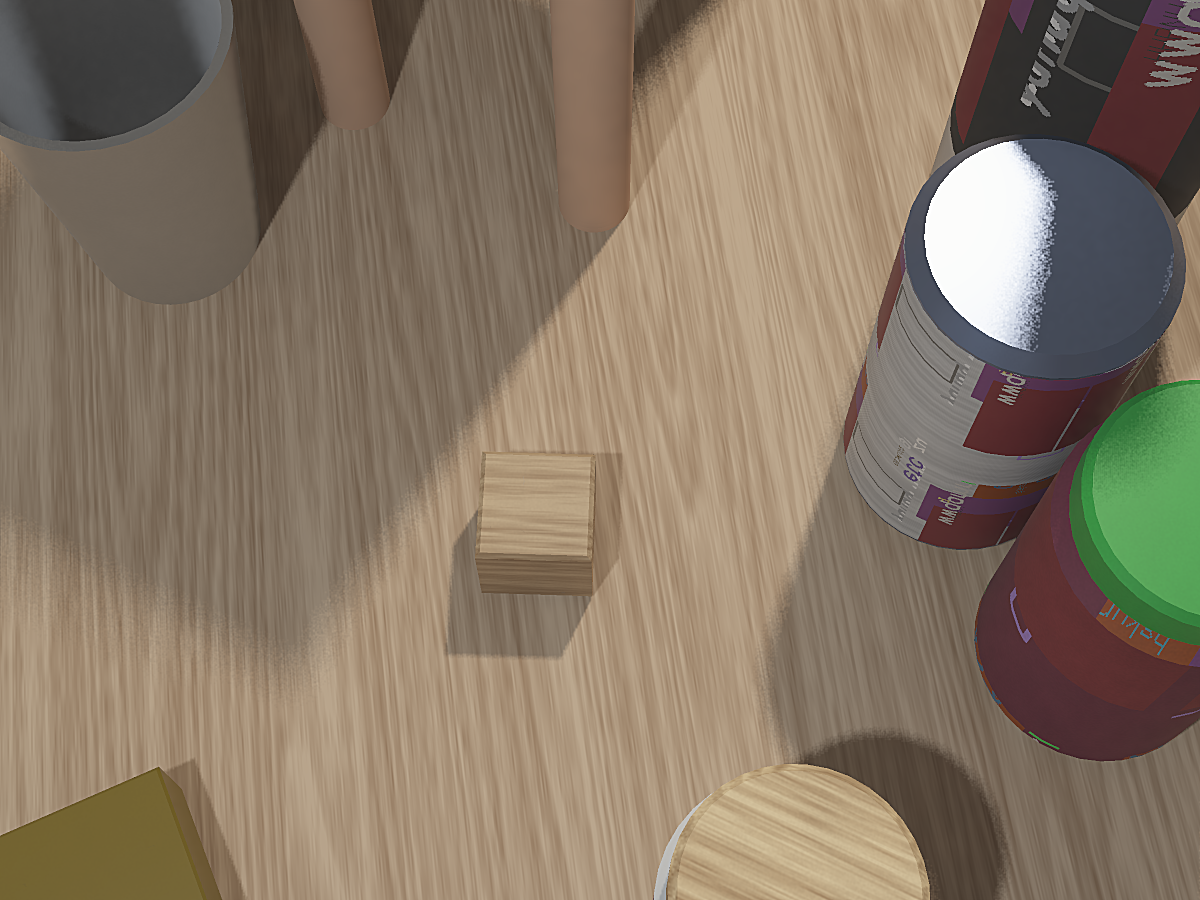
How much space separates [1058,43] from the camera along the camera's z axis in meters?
0.434

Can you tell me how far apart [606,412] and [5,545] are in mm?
180

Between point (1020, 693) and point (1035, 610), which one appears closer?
point (1035, 610)

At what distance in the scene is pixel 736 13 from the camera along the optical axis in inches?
22.93

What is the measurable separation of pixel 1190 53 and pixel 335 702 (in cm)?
28.1

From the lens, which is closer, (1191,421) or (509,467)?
(1191,421)

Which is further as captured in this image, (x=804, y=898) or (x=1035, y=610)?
(x=1035, y=610)

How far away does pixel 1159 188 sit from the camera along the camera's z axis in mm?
476

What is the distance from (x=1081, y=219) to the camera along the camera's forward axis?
1.345 ft

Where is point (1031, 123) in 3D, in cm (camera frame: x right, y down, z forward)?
(11.5, -8.7, 46.4)

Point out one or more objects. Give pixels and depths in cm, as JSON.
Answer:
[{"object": "cube", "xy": [536, 523], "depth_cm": 47.6}]

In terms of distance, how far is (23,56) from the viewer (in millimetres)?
488

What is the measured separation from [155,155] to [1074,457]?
0.244 m

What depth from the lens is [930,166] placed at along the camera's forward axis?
1.832ft

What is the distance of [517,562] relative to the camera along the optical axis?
476mm

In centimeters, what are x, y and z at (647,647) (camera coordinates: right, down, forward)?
(1.3, 5.6, 49.5)

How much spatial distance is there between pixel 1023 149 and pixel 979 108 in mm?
71

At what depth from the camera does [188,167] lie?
468mm
